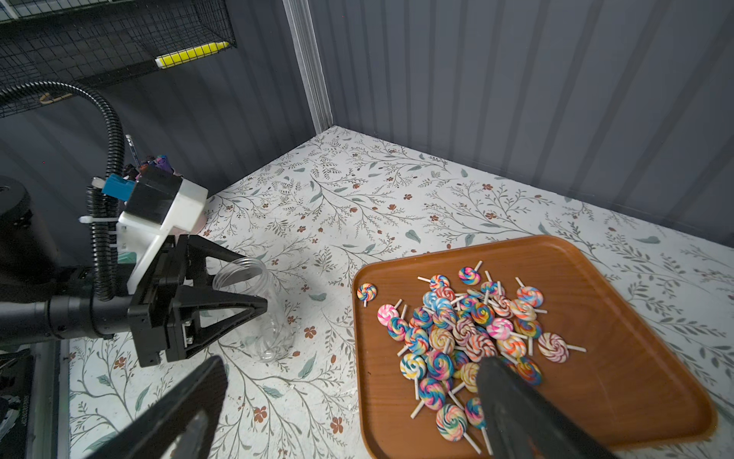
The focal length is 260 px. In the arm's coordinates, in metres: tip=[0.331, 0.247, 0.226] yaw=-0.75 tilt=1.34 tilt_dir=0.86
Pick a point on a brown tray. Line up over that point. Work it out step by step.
Brown tray: at (625, 389)
Where the gripper would land: below the image
Offset right in the image: about 0.224 m
Offset up in the image: about 0.054 m
Image right, in the arm's axes = (cos(yaw), sin(yaw)) = (cos(-0.75), sin(-0.75)) = (0.732, -0.682)
Image up, in the arm's axes = (-sin(yaw), cos(yaw)) = (0.682, 0.732)
Move = offset right * image right + offset up * image up = 0.224 * (0.732, -0.682) + 0.054 * (0.682, 0.732) = (0.201, -0.113) m
Target = tip + move = (0.331, 0.247) + (0.201, -0.113) = (0.532, 0.134) m
Distance to move = sqrt(0.201^2 + (-0.113)^2) = 0.231 m
Already lined up (within 0.02 m)? 0.231 >= 0.02, so no
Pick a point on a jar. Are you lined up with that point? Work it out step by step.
Jar: at (238, 271)
Where the gripper would land: below the image
Offset right in the image: about -0.145 m
Offset up in the image: about 0.141 m
Image right, in the arm's axes = (cos(yaw), sin(yaw)) = (cos(-0.75), sin(-0.75)) = (0.732, -0.682)
Image up, in the arm's axes = (-sin(yaw), cos(yaw)) = (0.682, 0.732)
Move = offset right * image right + offset up * image up = -0.145 * (0.732, -0.682) + 0.141 * (0.682, 0.732) = (-0.010, 0.202) m
Target = tip + move = (0.331, 0.247) + (-0.010, 0.202) = (0.321, 0.449) m
Distance to move = sqrt((-0.010)^2 + 0.202^2) = 0.202 m
Lined up (within 0.02 m)? 0.202 >= 0.02, so no
